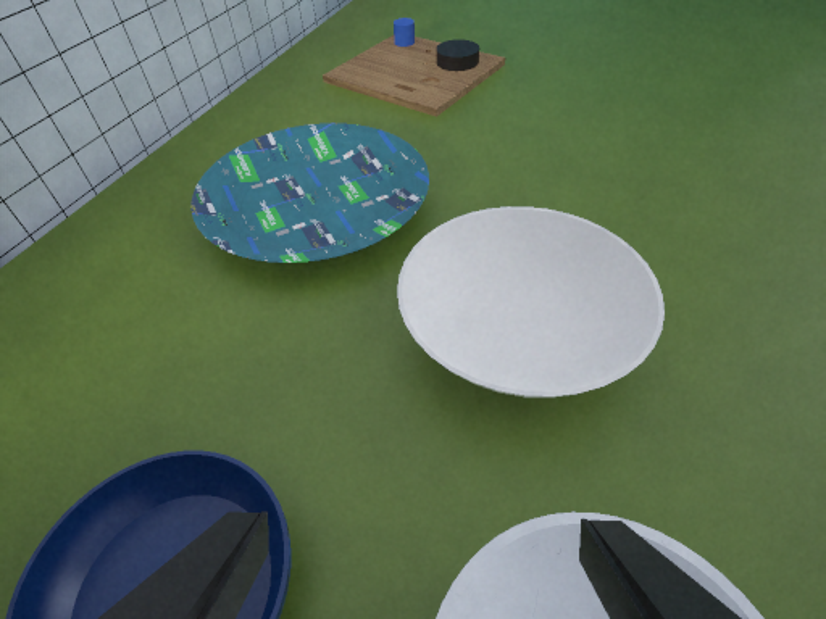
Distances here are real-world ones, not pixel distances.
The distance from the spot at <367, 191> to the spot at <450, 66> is 9.6 in.
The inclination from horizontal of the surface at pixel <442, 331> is 37 degrees.
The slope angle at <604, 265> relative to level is 51 degrees.
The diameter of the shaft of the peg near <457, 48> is 2.0 in.
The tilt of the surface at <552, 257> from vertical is 48 degrees.
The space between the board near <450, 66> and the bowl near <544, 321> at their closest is 8.7 in.
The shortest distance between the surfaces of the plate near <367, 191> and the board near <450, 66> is 3.2 in.
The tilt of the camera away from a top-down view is 42 degrees.
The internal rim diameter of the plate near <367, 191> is 7.9 in.
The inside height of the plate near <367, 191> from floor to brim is 0.6 in.
